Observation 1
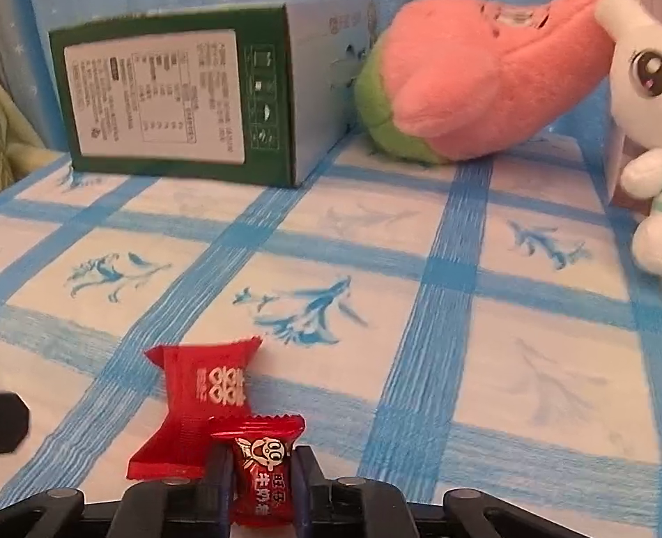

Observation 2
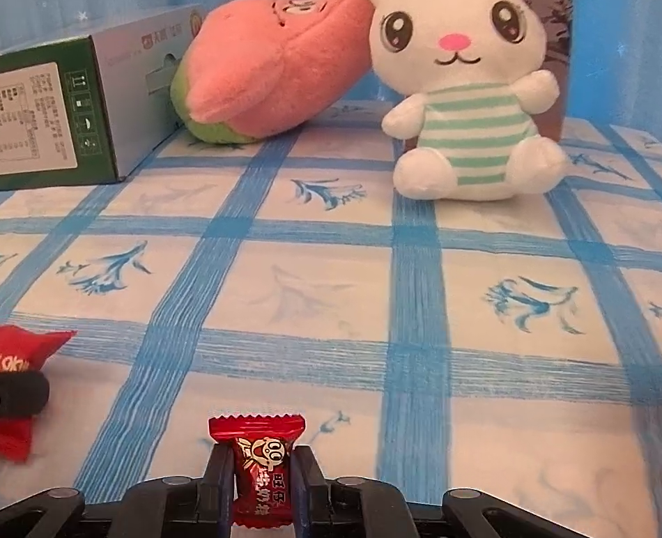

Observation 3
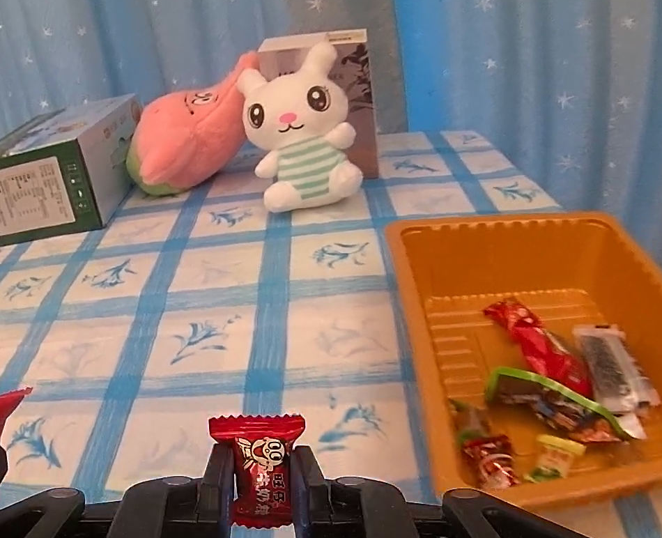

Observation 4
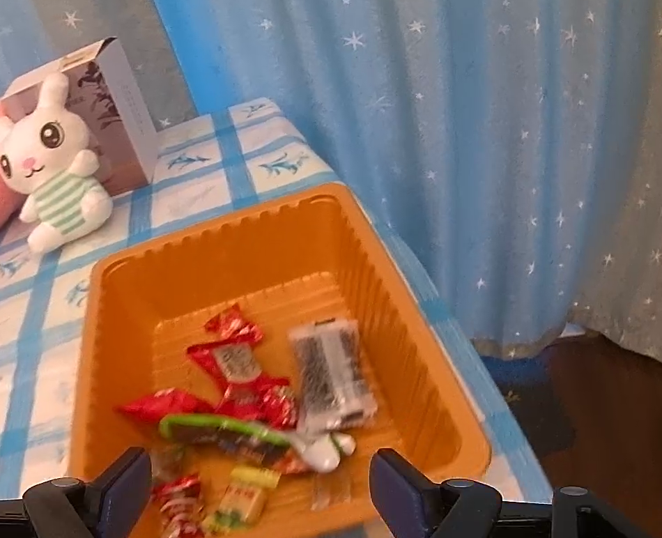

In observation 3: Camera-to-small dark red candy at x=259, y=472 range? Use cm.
Roughly 13.2 cm

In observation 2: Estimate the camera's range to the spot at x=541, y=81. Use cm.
Roughly 31.5 cm

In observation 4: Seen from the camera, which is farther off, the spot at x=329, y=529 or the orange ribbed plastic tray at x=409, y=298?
The orange ribbed plastic tray at x=409, y=298

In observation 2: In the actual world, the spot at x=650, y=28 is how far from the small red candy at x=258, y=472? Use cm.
Roughly 66.8 cm

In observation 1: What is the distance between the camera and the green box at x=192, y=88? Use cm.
Roughly 34.0 cm

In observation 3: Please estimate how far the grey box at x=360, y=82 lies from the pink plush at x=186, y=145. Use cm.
Roughly 23.6 cm

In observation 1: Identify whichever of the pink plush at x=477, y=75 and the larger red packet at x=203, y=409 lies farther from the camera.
The pink plush

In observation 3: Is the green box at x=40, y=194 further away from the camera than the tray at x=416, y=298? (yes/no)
Yes

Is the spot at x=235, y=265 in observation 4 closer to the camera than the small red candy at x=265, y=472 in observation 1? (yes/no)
No

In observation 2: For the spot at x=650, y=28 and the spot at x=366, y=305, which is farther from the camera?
The spot at x=650, y=28

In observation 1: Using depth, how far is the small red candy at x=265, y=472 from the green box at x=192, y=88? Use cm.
Roughly 28.7 cm

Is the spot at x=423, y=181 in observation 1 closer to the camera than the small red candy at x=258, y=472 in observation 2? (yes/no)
No

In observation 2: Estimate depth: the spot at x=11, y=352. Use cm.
Roughly 19.1 cm

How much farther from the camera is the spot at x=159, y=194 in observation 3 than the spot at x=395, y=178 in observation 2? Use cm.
35.9 cm

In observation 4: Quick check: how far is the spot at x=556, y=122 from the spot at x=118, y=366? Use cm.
Roughly 83.4 cm

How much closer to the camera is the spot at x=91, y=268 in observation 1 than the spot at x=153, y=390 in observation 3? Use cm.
10.6 cm

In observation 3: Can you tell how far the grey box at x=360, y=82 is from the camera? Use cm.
Roughly 62.0 cm

